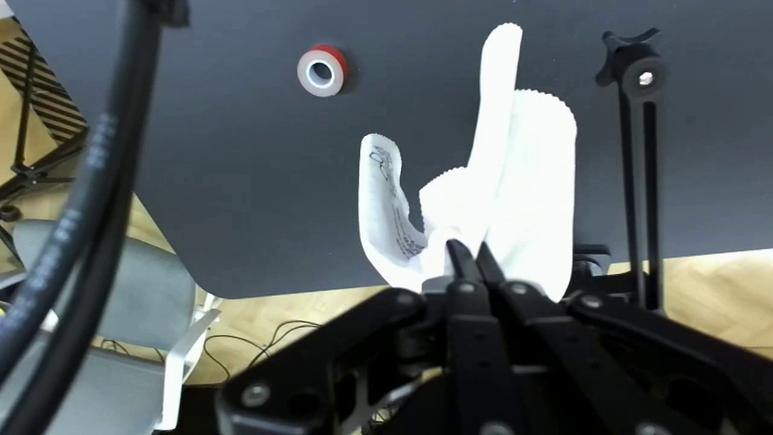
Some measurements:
Of the two, the black stand and the tape, the one nearest the camera is the black stand.
The width across the tape works out to 5.3 cm.
